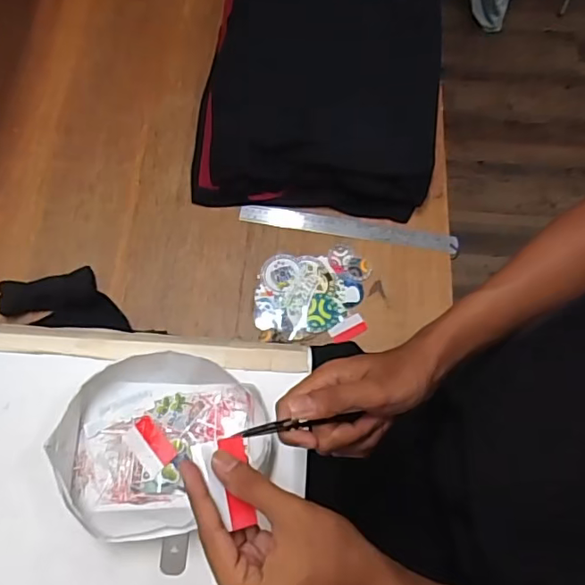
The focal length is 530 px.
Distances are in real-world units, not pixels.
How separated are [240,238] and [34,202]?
313 mm

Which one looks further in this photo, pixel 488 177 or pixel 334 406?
pixel 488 177

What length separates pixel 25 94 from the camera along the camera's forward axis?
34.65 inches

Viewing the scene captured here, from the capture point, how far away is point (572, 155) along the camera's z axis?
1.731 metres

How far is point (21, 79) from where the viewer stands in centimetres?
89.2

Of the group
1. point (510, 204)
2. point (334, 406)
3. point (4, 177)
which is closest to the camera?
point (334, 406)

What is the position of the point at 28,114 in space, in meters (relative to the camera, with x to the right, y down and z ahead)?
(-0.419, -0.282, 0.867)

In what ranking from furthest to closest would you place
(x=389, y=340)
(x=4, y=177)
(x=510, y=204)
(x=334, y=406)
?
1. (x=510, y=204)
2. (x=4, y=177)
3. (x=389, y=340)
4. (x=334, y=406)

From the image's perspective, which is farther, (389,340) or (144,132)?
(144,132)

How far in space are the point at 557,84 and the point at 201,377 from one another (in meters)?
1.830

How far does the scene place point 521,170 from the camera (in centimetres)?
172.1

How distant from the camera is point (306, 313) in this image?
0.747m

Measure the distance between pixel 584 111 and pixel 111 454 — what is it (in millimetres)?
1886

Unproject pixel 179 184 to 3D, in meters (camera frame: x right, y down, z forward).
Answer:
(-0.172, -0.165, 0.822)

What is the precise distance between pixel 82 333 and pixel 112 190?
0.304 meters

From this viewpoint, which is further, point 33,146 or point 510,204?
point 510,204

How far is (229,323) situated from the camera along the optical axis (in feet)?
2.458

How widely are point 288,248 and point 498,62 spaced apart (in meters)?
1.490

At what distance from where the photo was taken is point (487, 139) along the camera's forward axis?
5.738 feet

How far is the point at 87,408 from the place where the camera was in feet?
1.766

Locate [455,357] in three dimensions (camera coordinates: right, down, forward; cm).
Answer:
(13.1, 5.3, 42.3)

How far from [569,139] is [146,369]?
1.731 metres

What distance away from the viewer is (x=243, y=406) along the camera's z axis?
54.3 cm
